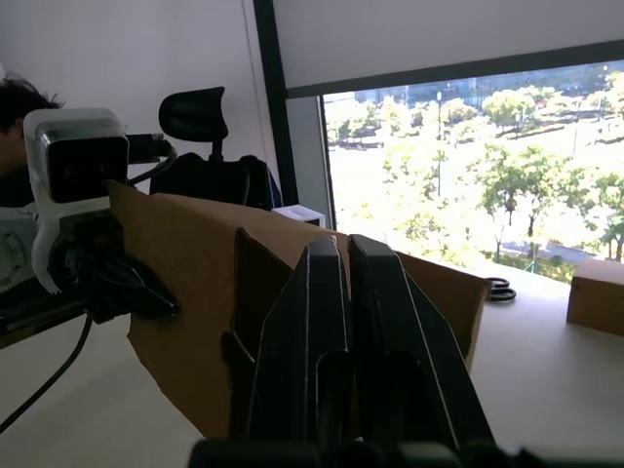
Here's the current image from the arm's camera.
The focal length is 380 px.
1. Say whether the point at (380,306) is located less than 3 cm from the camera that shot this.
No.
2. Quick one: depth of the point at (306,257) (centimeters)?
8.1 cm.
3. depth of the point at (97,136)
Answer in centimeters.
19.9 cm.
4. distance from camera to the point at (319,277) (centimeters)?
7.5 cm.
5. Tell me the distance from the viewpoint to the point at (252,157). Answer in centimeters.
95.7 cm.
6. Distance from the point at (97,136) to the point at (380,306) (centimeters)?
19.1 cm.
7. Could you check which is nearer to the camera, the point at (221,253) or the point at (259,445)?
The point at (259,445).
